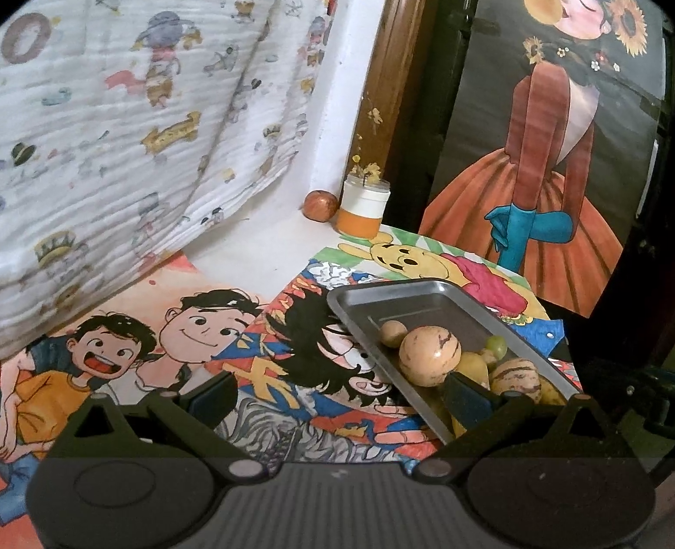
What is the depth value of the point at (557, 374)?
28.6 cm
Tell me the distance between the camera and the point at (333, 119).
61.0 cm
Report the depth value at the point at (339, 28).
50.0 cm
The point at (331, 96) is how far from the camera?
58.9 cm
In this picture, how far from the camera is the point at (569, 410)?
6.8 cm
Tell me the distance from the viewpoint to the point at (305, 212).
61.7 cm
